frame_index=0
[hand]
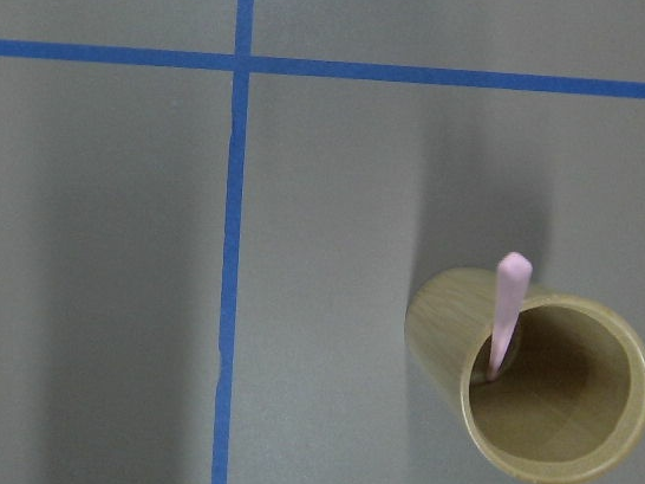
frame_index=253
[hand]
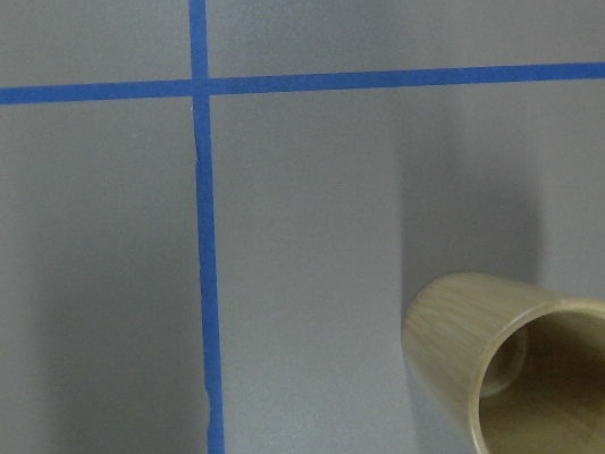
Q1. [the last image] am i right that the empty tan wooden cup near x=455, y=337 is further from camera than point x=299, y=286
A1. no

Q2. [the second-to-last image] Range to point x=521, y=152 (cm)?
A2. Roughly 35.5 centimetres.

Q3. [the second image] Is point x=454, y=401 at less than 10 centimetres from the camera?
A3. no

